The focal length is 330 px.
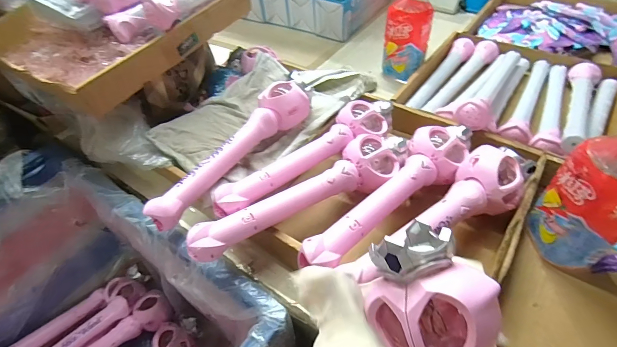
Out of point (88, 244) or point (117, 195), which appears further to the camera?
point (88, 244)

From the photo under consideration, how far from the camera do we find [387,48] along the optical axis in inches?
30.15

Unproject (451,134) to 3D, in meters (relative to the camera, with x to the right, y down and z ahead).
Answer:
(0.236, -0.064, 0.551)

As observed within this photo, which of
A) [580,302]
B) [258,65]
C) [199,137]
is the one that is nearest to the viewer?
[580,302]

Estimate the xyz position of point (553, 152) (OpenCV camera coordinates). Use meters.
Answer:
(0.392, -0.033, 0.535)

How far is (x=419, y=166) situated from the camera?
504 mm

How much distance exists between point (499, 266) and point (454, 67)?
50.2cm

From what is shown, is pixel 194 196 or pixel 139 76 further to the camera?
pixel 139 76

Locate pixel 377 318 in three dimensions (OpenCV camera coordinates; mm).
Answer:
(55, 116, 268)

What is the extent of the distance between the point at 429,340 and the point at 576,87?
682mm

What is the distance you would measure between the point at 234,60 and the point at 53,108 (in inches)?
14.40

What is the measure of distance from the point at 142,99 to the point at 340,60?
1.625 ft

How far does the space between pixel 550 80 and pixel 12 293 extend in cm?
122.4

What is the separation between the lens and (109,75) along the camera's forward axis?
516mm

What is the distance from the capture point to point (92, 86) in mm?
500

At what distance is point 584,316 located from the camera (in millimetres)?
415

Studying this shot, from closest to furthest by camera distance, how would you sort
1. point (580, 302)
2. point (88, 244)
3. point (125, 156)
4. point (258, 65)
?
point (580, 302) → point (125, 156) → point (258, 65) → point (88, 244)

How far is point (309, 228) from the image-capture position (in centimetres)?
54.4

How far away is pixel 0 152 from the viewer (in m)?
0.73

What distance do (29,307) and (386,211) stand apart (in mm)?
808

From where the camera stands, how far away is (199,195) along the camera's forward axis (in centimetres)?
50.6

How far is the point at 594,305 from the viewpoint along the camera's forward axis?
0.42 metres

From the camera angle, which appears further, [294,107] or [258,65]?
[258,65]
